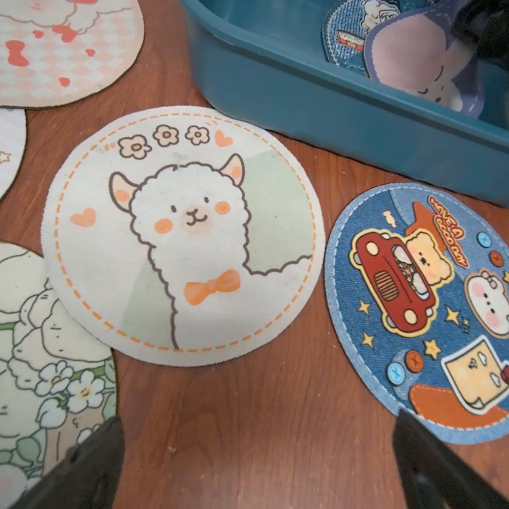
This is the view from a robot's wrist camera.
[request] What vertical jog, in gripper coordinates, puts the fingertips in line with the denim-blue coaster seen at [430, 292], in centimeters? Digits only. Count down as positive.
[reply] +2.6
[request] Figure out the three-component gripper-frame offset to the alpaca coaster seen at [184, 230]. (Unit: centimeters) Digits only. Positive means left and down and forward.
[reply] [+5.0, -2.2, +11.0]
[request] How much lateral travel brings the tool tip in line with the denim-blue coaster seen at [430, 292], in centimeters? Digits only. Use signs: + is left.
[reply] -12.4
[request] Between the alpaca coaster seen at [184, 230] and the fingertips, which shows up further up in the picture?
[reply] the alpaca coaster seen at [184, 230]
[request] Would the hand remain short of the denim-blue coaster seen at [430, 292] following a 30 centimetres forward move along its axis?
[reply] no
